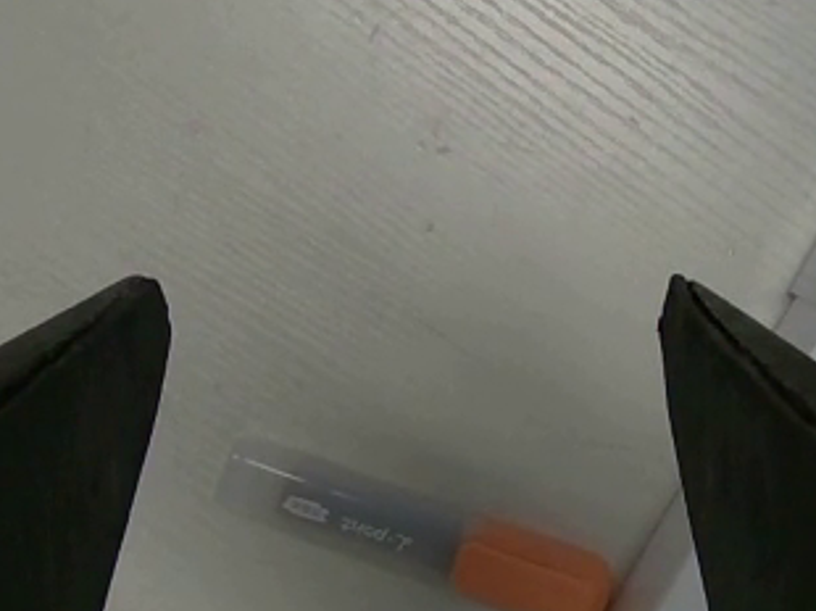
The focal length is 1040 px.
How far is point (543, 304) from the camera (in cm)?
30.9
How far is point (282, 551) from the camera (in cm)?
31.3
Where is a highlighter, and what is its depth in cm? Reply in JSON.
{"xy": [511, 567], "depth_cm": 29.5}
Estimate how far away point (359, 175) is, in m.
0.311
